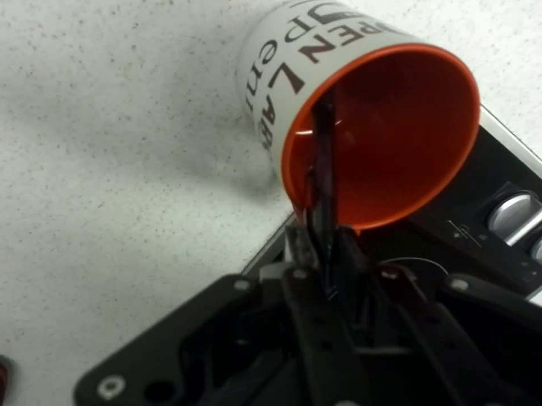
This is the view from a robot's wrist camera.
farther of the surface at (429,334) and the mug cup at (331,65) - the mug cup at (331,65)
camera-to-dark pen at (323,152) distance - 16.8 cm
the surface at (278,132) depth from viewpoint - 16.2 cm
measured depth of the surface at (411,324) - 9.8 cm
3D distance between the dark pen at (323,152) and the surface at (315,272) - 5.7 cm
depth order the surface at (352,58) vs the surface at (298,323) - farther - the surface at (352,58)
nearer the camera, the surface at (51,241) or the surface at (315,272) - the surface at (315,272)
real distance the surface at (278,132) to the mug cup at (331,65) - 3.1 cm
